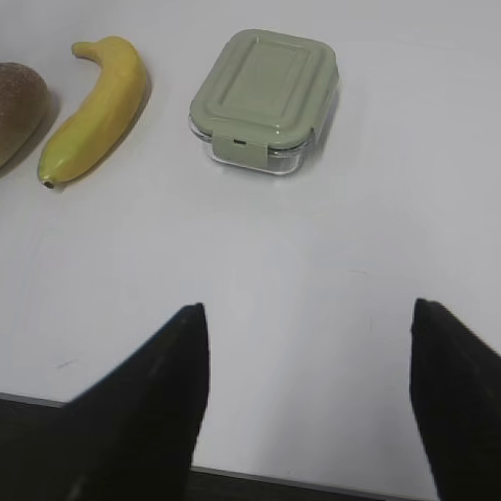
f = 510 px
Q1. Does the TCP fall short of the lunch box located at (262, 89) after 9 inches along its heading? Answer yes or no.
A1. yes

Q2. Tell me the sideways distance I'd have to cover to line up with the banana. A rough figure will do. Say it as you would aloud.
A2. left seven inches

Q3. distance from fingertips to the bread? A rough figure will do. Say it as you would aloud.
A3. sixteen inches

